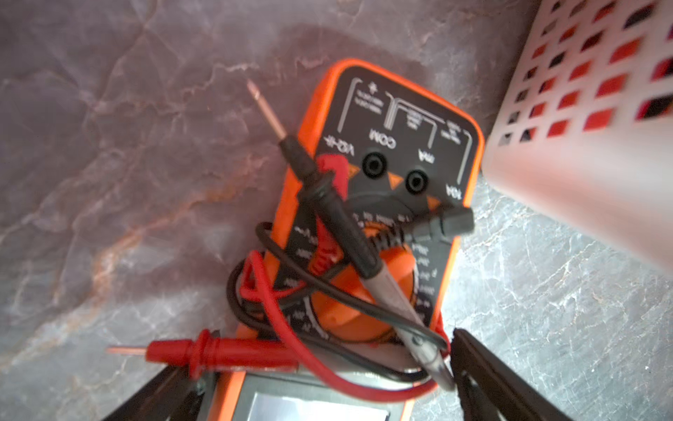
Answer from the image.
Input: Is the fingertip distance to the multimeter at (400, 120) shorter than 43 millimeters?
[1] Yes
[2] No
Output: [2]
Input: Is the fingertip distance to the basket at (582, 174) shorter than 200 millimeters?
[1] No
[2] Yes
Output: [2]
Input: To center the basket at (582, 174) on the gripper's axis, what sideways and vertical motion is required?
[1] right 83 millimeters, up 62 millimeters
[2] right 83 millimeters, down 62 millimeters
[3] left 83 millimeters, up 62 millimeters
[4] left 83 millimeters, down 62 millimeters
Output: [1]
